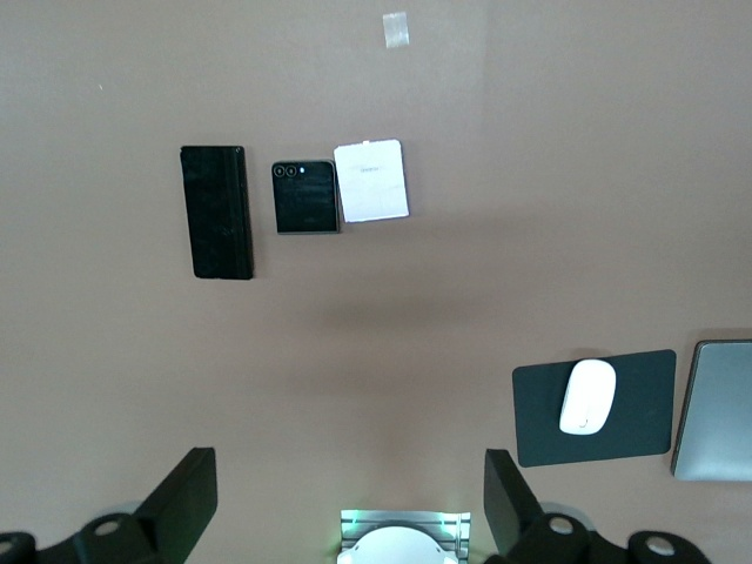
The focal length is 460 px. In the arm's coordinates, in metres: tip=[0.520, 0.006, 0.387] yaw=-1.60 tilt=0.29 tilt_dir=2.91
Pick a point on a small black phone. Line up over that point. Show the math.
Small black phone: at (307, 202)
Where the gripper would land: (390, 218)
Error right in the image ≈ -0.094 m
Error up in the image ≈ 0.021 m
Image right, in the arm's axes = (cos(yaw), sin(yaw)) = (cos(-1.60), sin(-1.60)) = (-0.029, -1.000)
Image up, in the arm's axes = (-sin(yaw), cos(yaw)) = (1.000, -0.029)
Move = error right · image right + error up · image up = -0.094 · (-0.029, -1.000) + 0.021 · (1.000, -0.029) = (0.024, 0.093) m
Target = tip + move = (0.520, 0.006) + (0.024, 0.093) = (0.544, 0.099) m
Distance to move = √(0.024² + 0.093²) = 0.096 m
Lined up before moving (within 0.02 m)? 0.096 ≥ 0.02, so no
